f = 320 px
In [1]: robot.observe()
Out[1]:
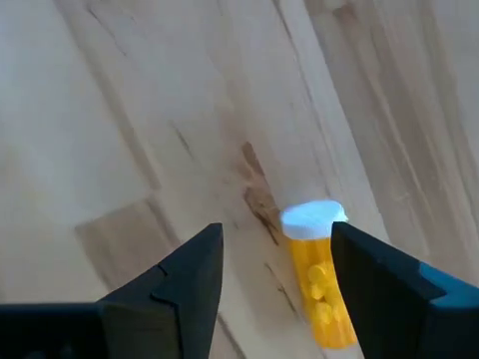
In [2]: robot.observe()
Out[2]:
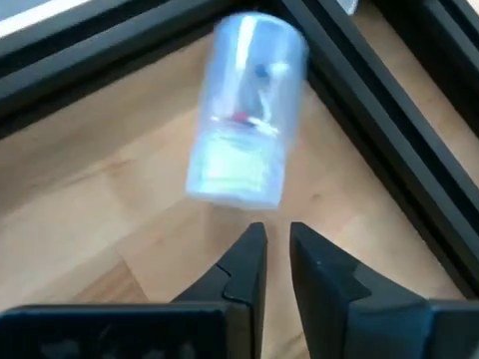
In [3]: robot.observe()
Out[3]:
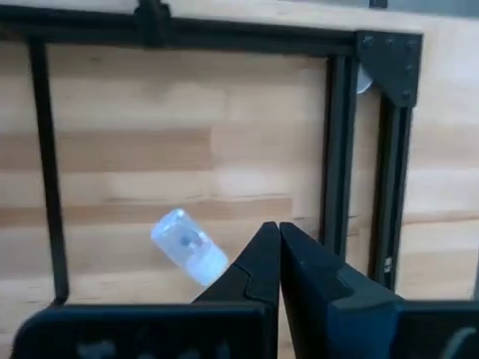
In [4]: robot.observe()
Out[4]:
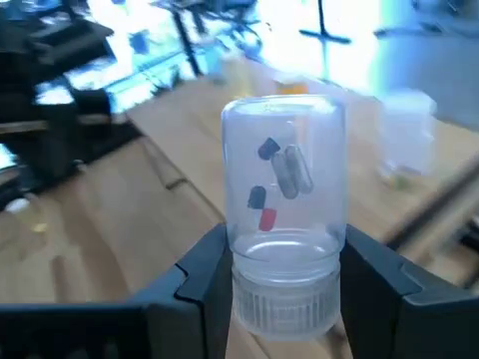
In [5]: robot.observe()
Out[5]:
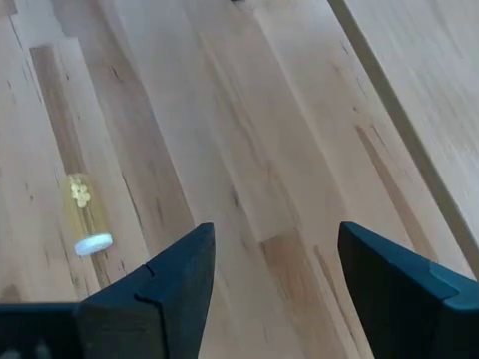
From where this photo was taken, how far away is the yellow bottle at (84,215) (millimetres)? It's about 276 millimetres away.
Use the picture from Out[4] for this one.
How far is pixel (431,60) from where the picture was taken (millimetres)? Around 2342 millimetres.
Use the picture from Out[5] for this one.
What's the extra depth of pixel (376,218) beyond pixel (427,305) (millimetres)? Estimated 240 millimetres.
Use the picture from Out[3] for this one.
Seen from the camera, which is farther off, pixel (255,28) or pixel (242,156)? I'd go with pixel (242,156).
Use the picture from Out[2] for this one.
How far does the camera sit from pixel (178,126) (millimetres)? The camera is 130 millimetres from pixel (178,126).
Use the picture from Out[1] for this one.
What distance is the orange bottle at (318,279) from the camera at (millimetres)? Close to 143 millimetres.
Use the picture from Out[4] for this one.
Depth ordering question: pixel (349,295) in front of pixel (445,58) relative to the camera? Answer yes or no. yes
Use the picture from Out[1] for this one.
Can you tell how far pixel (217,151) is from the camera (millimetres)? The depth is 143 millimetres.
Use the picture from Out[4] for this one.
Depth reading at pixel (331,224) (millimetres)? Around 86 millimetres.
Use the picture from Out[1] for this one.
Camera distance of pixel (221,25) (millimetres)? 135 millimetres, roughly.
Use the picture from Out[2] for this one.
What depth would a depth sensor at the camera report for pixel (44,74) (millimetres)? Roughly 107 millimetres from the viewpoint.
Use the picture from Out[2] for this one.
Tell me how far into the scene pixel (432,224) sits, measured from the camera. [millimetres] 126 millimetres from the camera.
